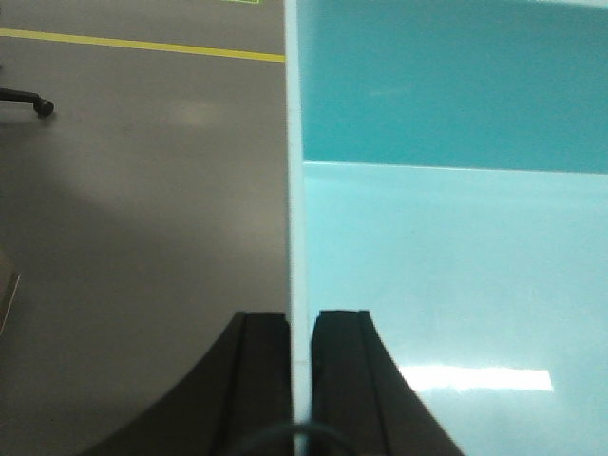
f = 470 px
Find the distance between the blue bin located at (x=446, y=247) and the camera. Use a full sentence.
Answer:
Judging by eye, the blue bin located at (x=446, y=247) is 23.0 centimetres from the camera.
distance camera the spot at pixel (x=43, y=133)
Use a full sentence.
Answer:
The distance between the lens and the spot at pixel (x=43, y=133) is 174.3 centimetres.
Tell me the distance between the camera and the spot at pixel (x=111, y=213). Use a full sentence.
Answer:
The spot at pixel (x=111, y=213) appears at a camera distance of 139.3 centimetres.
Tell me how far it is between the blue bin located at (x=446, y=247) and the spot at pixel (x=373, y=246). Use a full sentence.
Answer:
In the real scene, the blue bin located at (x=446, y=247) and the spot at pixel (x=373, y=246) are separated by 3.5 centimetres, point to point.
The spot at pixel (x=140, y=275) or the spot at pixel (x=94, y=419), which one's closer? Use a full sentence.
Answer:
Of the two, the spot at pixel (x=94, y=419) and the spot at pixel (x=140, y=275), the one nearest the camera is the spot at pixel (x=94, y=419).
